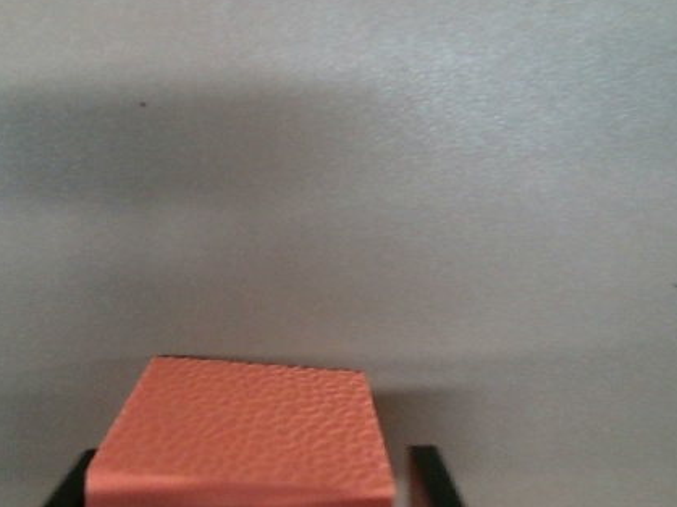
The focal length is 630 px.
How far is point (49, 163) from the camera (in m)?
0.166
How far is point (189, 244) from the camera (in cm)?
17.0
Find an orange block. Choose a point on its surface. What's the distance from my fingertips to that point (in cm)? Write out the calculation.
Where the fingertips would meet: pixel (263, 465), depth ≈ 16.4 cm
Orange block: pixel (241, 481), depth ≈ 12.2 cm
Forward = object depth − fingertip depth = 12.2 − 16.4 = -4.2 cm
Right of the fingertips ≈ -0.2 cm
Down from the fingertips ≈ -1.2 cm
Distance = √(forward² + right² + down²) = √((-4.2)² + (-0.2)² + (-1.2)²) = 4.4 cm
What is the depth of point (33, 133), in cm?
16.5
